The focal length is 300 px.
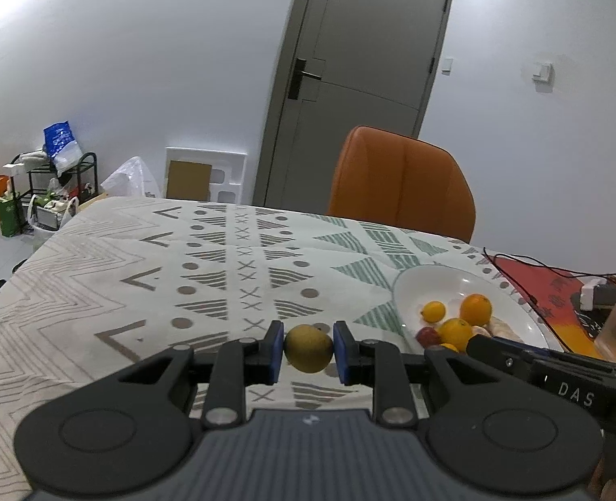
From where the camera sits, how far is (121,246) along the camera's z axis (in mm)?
313

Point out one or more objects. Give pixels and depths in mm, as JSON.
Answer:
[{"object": "patterned tablecloth", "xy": [160, 278], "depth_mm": 281}, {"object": "small yellow-green fruit", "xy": [309, 349], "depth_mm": 125}]

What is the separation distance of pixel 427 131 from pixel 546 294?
1.37 meters

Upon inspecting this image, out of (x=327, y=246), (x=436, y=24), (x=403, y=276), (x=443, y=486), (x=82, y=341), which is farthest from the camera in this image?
(x=436, y=24)

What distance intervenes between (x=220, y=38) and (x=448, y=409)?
1720mm

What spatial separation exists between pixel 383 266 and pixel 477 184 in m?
1.06

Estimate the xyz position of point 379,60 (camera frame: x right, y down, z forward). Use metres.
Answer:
(0.399, -1.069, 1.411)

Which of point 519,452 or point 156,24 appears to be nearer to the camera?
point 519,452

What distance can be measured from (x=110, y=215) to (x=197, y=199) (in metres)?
1.29

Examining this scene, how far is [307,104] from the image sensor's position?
150.3 centimetres

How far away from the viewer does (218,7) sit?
3.745 feet

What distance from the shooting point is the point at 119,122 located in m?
1.35

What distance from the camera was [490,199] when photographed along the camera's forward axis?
1.08 meters

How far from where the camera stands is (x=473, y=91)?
45.49 inches

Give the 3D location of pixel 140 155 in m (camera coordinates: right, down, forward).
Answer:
(-0.959, -0.551, 1.473)

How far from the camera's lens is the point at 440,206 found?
2.672 feet

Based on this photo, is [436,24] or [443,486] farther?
[436,24]

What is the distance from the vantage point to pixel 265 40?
128.8cm
